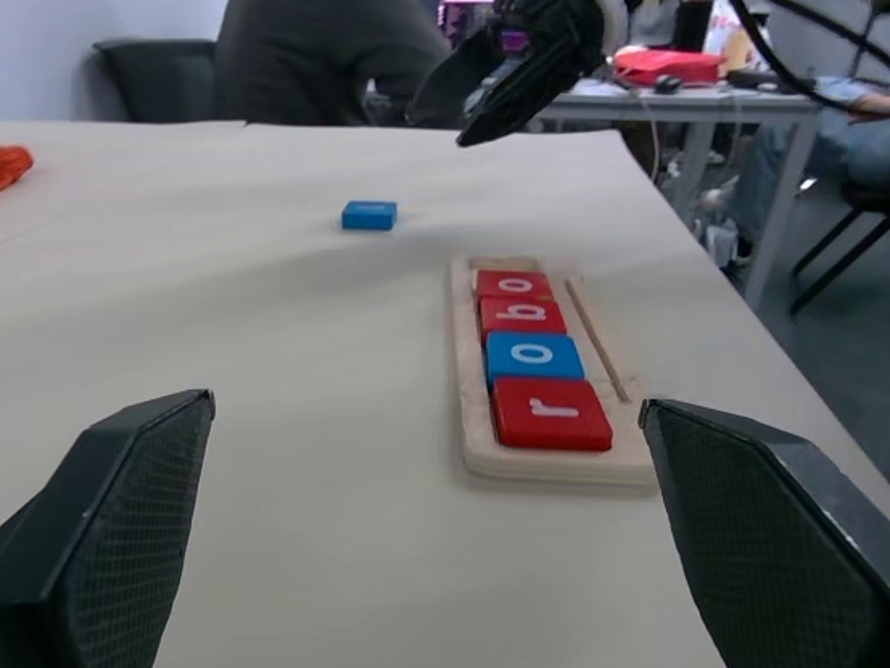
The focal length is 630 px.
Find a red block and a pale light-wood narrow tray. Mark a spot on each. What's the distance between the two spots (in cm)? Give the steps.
Red block: at (557, 414), depth: about 18.3 cm
Pale light-wood narrow tray: at (601, 369), depth: about 22.0 cm
Gap across the image: about 2.9 cm
Depth gap = 22.0 - 18.3 = 3.7 cm
Straight-line distance = sqrt(gap across the image^2 + depth gap^2) = sqrt(2.9^2 + 3.7^2) = 4.7 cm
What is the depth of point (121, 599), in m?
0.067
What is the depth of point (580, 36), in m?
0.294
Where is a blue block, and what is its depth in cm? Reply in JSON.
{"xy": [536, 356], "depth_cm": 21.4}
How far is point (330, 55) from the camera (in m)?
0.861
